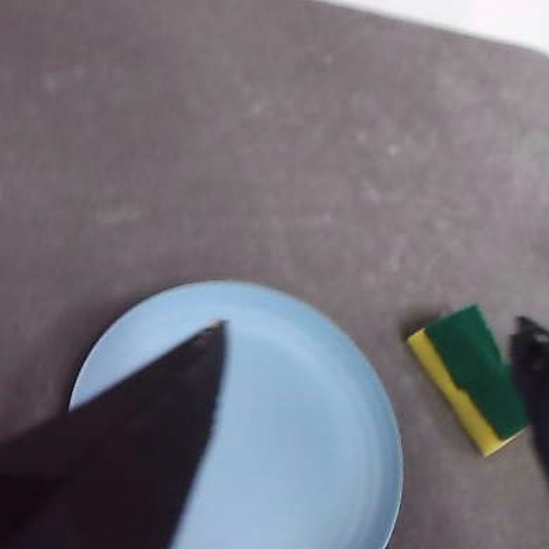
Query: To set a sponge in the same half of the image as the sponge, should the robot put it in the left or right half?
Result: right
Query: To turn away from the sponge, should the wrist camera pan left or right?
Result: left
